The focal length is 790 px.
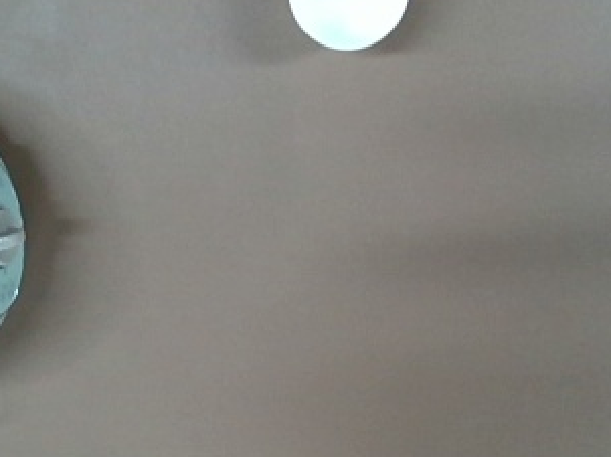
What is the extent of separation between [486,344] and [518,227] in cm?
9.9

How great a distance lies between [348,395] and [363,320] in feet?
0.21

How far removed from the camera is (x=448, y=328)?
630mm

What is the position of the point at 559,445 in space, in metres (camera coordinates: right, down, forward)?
(0.212, 0.182, 0.649)

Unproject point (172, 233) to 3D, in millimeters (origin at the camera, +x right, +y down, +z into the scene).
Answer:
(-104, 4, 616)

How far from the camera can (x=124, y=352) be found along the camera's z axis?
2.085 feet

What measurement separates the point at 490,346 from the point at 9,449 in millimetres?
409

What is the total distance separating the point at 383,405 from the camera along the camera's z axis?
643 mm

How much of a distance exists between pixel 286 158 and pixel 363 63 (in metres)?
0.09

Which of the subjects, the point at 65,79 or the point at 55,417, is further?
the point at 55,417

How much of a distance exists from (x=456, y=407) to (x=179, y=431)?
23.0cm

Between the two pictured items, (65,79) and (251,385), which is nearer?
(65,79)

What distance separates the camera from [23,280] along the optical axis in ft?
2.04

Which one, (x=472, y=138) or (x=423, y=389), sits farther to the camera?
(x=423, y=389)

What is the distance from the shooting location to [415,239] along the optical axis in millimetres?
616

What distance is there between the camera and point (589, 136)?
1.966ft

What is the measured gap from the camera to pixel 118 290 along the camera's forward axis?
625mm

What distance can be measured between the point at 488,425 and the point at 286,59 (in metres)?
0.34

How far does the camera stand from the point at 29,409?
0.65 meters

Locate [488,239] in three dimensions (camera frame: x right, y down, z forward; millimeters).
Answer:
(144, 9, 615)

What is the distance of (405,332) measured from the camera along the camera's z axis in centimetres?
63.0
